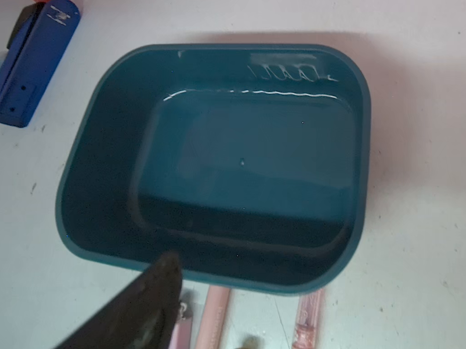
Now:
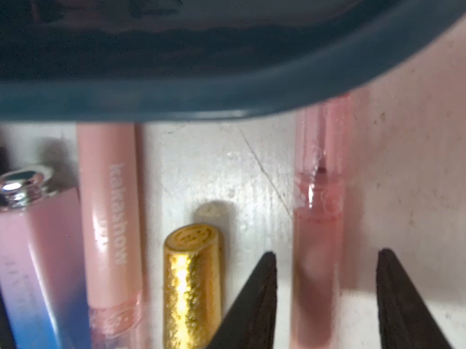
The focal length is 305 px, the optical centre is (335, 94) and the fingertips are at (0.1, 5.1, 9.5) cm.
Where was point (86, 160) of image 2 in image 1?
[209, 302]
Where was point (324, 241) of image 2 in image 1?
out of view
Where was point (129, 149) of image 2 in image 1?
[225, 301]
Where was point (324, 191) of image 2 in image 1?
[307, 335]
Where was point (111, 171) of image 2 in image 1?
[217, 310]
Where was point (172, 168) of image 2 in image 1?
[239, 314]
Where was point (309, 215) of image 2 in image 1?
[300, 346]
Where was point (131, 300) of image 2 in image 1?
out of view
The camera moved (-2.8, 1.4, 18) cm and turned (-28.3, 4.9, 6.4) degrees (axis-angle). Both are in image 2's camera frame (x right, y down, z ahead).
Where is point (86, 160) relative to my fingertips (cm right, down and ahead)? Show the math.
Same point in image 1: (209, 302)
Lens distortion: small
Without the rotation = (209, 302) rotated by (28.3, -4.9, -6.4) degrees = (216, 141)
Shift in x = 216 - 86 = 130 px
Pixels from centre = 216 - 335 = -119 px
Depth = (focal length · move right - pixels from centre · move ahead) / shift = (305 · (-2.8) - (-119) · 18) / 130 = (-854 - (-2142)) / 130 = 1288 / 130 = 9.9 cm
Right of the camera = (x - centre x) · depth / focal length = (86 - 335) · 9.9 / 305 = -8.1 cm
Down from the camera = (y - centre y) · depth / focal length = (160 - 94) · 9.9 / 305 = 2.1 cm
Offset = (right, down, depth) - fingertips = (-8.1, 2.1, 9.9) - (0.1, 5.1, 9.5) = (-8.2, -3.0, 0.4) cm
If I closed now, would that point be between the fingertips? no
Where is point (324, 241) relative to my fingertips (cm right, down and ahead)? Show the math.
Same point in image 1: out of view, so can't triangulate
Depth ≈ 10.4 cm
Right of the camera ≈ -0.4 cm
Down from the camera ≈ 4.7 cm
Offset = (right, down, depth) - fingertips = (-0.4, 4.7, 10.4) - (0.1, 5.1, 9.5) = (-0.5, -0.4, 0.9) cm
If I closed now, would that point be between the fingertips? maybe
